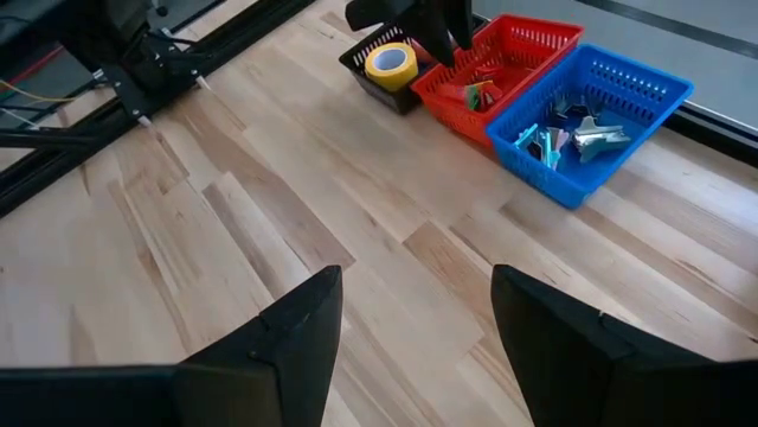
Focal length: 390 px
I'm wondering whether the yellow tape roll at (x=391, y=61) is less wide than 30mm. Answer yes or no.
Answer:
No.
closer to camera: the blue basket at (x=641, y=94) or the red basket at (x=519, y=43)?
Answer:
The blue basket is closer to the camera.
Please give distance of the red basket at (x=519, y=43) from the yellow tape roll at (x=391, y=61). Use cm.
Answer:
Close to 15.3cm.
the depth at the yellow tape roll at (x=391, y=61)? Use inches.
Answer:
18.7in, roughly.
